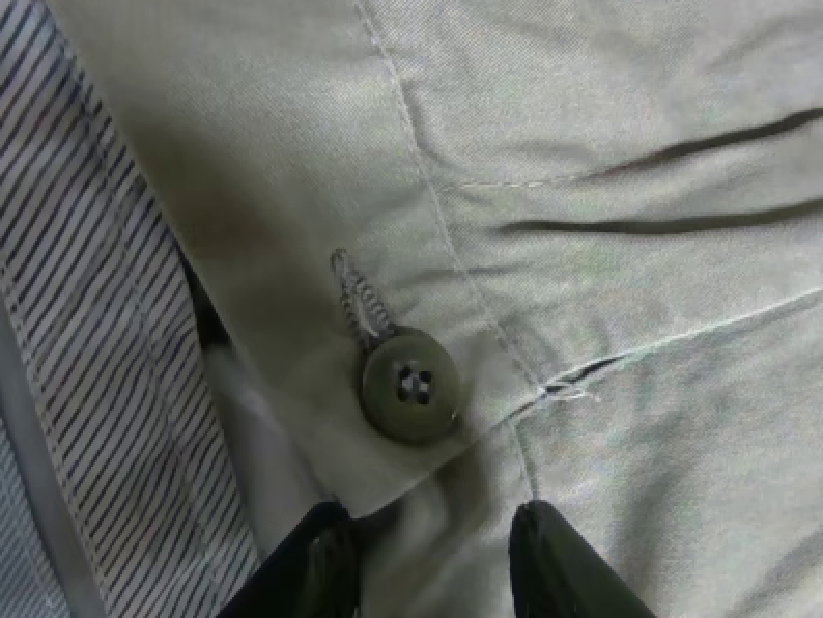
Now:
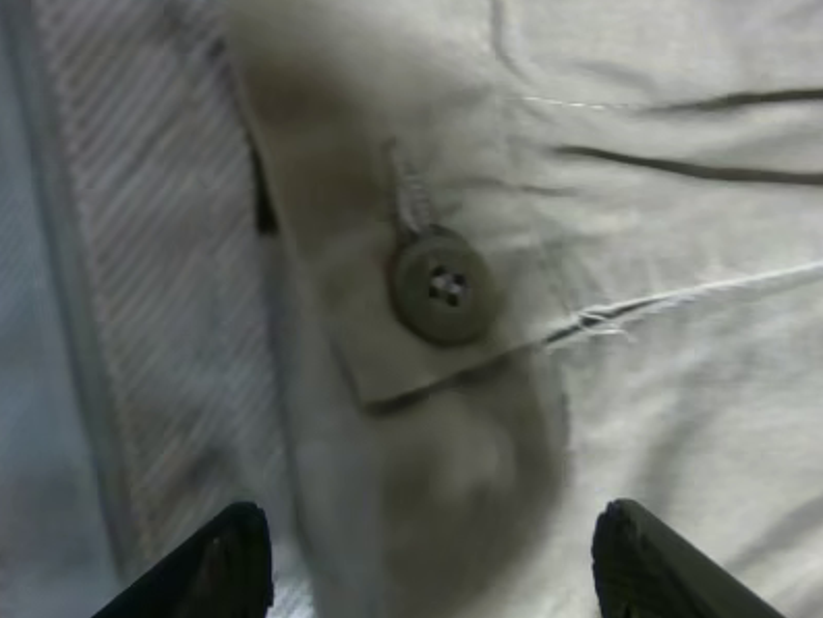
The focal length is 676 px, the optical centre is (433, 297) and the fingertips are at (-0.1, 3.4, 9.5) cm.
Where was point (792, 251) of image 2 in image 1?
[755, 292]
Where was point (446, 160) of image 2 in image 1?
[393, 261]
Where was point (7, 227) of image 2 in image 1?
out of view
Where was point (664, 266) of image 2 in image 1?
[623, 324]
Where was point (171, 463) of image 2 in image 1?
[144, 585]
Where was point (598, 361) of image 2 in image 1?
[563, 426]
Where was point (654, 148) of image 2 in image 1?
[598, 212]
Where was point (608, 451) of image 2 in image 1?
[582, 511]
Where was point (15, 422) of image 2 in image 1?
out of view
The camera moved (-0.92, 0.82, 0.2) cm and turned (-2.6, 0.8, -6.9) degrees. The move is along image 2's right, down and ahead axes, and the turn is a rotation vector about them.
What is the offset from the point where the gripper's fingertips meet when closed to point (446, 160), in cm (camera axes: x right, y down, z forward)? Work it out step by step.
Same point in image 1: (393, 261)
Lens distortion: small
Without the rotation = (393, 261) rotated by (2.6, -0.8, 6.9) degrees = (390, 225)
Parallax in y = 225 − 160 = 65 px
Pixels from centre = 225 − 297 = -72 px
Depth = (focal length × move down − pixels from centre × move ahead) ÷ parallax = (676 × 0.82 − (-72) × 0.2) ÷ 65 = (554.32 − (-14.4)) ÷ 65 = 568.72 ÷ 65 = 8.7 cm
Right of the camera = (x − centre x) × depth ÷ focal length = (446 − 433) × 8.7 ÷ 676 = 0.2 cm
Down from the camera = (y − centre y) × depth ÷ focal length = (160 − 297) × 8.7 ÷ 676 = -1.8 cm
Offset = (right, down, depth) − fingertips = (0.2, -1.8, 8.7) − (-0.1, 3.4, 9.5) = (0.3, -5.2, -0.8) cm
Would closing now pinch that exact spot? no
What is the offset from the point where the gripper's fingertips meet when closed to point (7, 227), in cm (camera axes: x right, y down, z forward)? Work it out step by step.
Same point in image 1: out of view, so can't triangulate
Estimated depth ≈ 7.8 cm
Right of the camera = (x − centre x) × depth ÷ focal length = (7 − 433) × 7.8 ÷ 676 = -4.9 cm
Down from the camera = (y − centre y) × depth ÷ focal length = (227 − 297) × 7.8 ÷ 676 = -0.8 cm
Offset = (right, down, depth) − fingertips = (-4.9, -0.8, 7.8) − (-0.1, 3.4, 9.5) = (-4.8, -4.2, -1.7) cm
Would closing now pinch that exact spot? no
